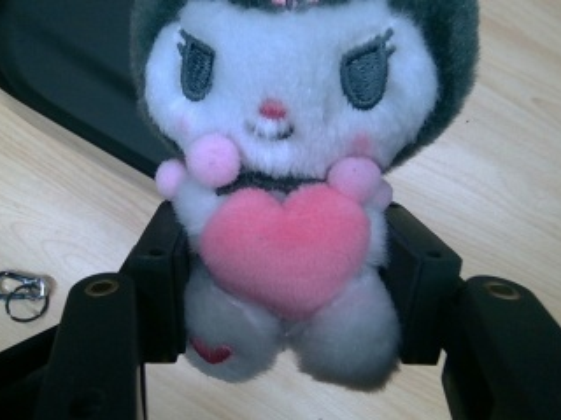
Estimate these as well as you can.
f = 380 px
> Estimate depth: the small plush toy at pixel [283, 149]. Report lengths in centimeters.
7.7 centimeters
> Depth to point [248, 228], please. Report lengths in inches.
3.0 inches
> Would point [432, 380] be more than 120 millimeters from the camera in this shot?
yep
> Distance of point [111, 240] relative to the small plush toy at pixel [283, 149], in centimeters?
25.6 centimeters
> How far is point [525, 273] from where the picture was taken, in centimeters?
30.6 centimeters
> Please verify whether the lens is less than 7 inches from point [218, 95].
yep
